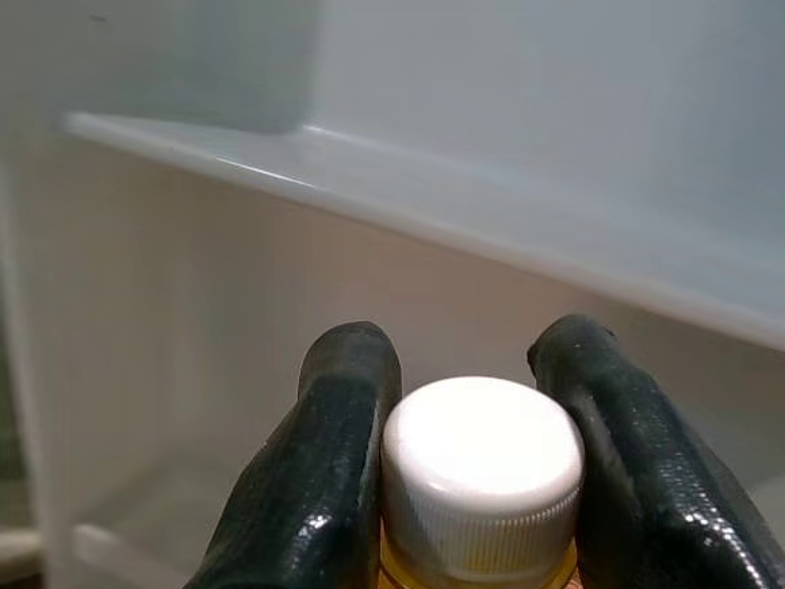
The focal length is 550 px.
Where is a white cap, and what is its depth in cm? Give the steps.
Pixel: (482, 454)
Edge pixels: (383, 481), (577, 500)
Apparent size = sqrt((577 - 383)^2 + (500 - 481)^2) = 195 px
Actual size ≈ 2.4 cm
Distance = focal length * actual size / apparent size = 550 * 2.4 / 195 = 6.8 cm
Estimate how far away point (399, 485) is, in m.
0.07
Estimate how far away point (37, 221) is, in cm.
24.0
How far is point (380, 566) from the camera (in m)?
0.07
